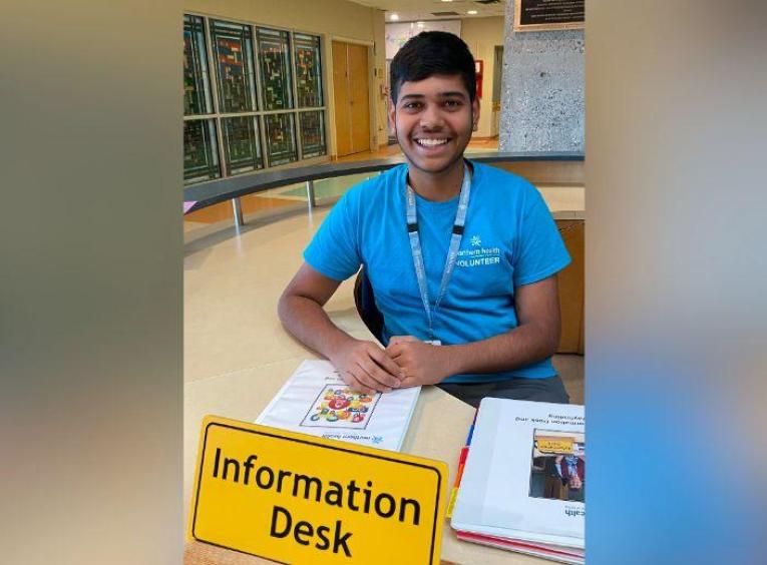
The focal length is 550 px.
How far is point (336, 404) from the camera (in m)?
0.899
